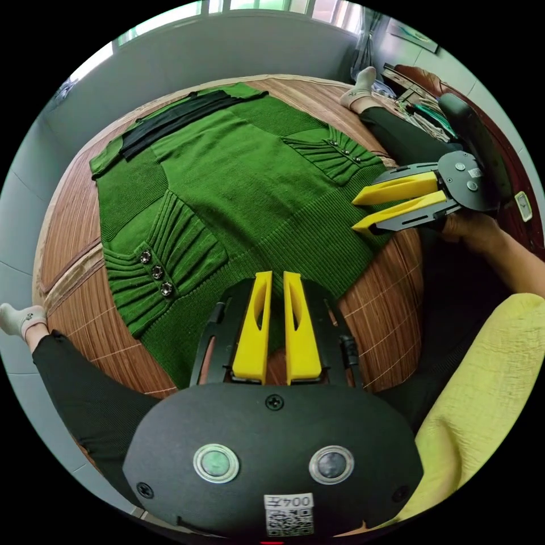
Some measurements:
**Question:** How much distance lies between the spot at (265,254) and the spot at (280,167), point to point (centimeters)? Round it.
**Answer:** approx. 15 cm

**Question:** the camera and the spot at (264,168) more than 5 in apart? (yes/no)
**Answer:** yes

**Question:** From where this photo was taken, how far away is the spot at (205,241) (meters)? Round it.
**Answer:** approx. 0.18 m

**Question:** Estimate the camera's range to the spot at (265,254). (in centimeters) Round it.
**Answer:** approx. 19 cm

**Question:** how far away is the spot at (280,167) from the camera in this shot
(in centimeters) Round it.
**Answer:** approx. 22 cm

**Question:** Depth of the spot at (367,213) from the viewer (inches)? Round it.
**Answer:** approx. 9 in

